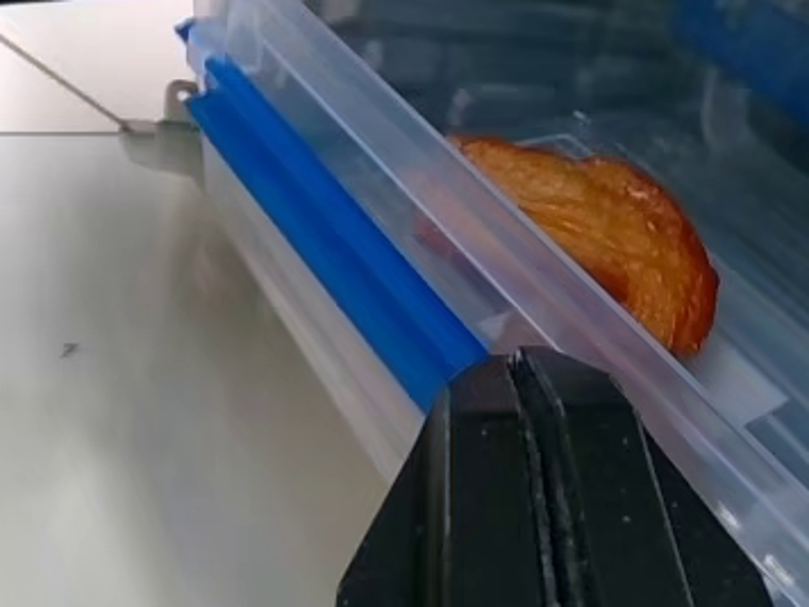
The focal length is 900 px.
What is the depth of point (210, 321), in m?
0.246
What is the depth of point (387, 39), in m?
0.252
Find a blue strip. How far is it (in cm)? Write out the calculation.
Location: (337, 242)
Opposite edges: (297, 253), (355, 201)
Size in pixels = √((355 - 297)² + (253 - 201)²) = 78 px
Real size ≈ 1.4 cm
Depth = focal length × real size / size in pixels = 900 × 1.4 / 78 = 16.2 cm
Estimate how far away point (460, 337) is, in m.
0.135
